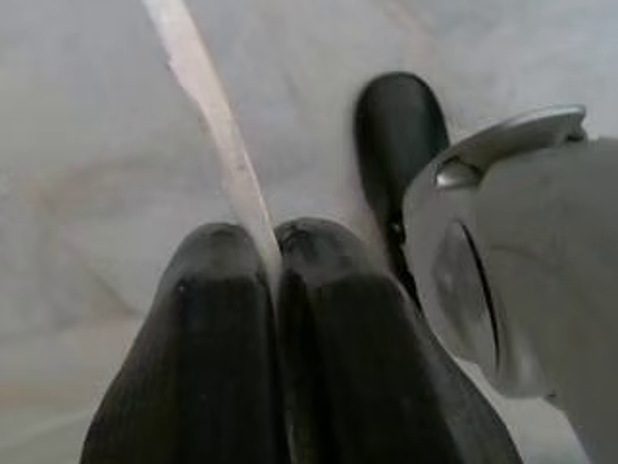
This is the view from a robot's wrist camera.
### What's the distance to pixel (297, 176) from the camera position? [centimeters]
I'd say 65.3 centimeters.

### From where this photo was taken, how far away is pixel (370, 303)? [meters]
The depth is 0.075 meters.

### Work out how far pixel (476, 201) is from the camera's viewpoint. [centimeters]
That's 28.7 centimeters.

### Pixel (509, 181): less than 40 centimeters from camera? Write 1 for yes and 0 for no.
1

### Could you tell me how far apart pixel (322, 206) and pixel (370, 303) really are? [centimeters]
approx 58.2 centimeters

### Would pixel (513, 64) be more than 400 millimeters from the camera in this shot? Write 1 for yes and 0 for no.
1

